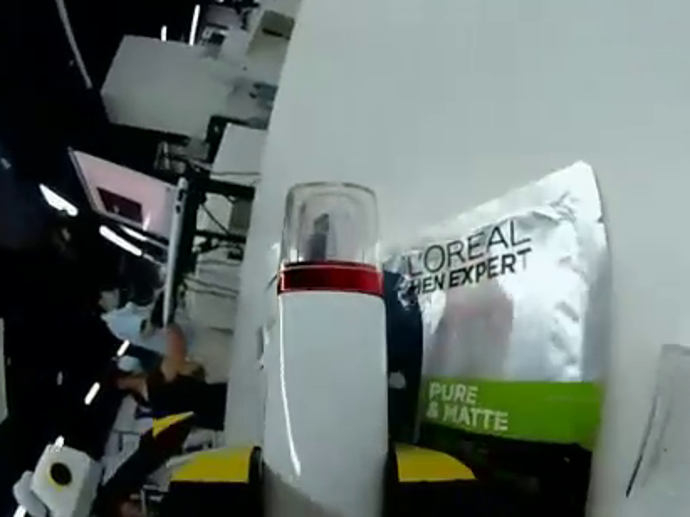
What distance separates the white bottle at (324, 442) from the point at (345, 452)? (Unit: cm)
The Euclidean distance from the white bottle at (324, 442) to the point at (345, 452) measures 0.6 cm.
Tell me by how much the point at (237, 99) is farther from the camera than the white bottle at (324, 442). (Unit: cm)
Along the viewing axis, the point at (237, 99) lies beyond the white bottle at (324, 442) by 369.7 cm.
Please tell me the depth of the point at (165, 457) as seen from the camera. (Unit: cm)
Relative to the camera, the point at (165, 457) sits at a depth of 26.4 cm.
Can you tell how far the point at (345, 452) is from the camera? (Unit: cm)
In camera coordinates, the point at (345, 452) has a depth of 8.3 cm.
How far back from the lens is the point at (309, 7)? (Unit: cm)
The camera is separated from the point at (309, 7) by 56.9 cm.
